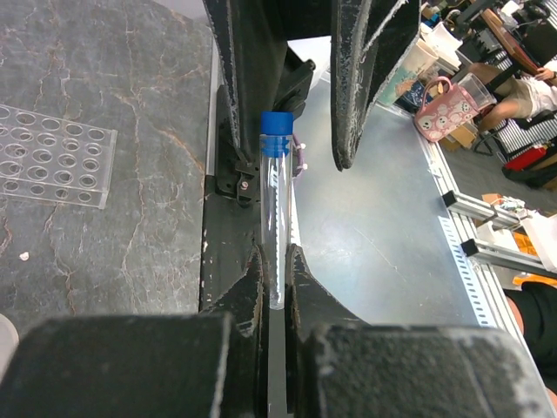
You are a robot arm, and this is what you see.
What's the depth of the spot at pixel (400, 139) in this frame (cm)? 75.4 cm
Quick one: the spot at pixel (137, 302) nearer the lens than the spot at pixel (264, 54)? no
camera to the spot at pixel (356, 219) distance pls
Answer in cm. 52.6 cm
How much distance separates the camera from the spot at pixel (52, 158) (cm)? 33.1 cm
is the spot at pixel (455, 48) further away than 300 cm from cam no
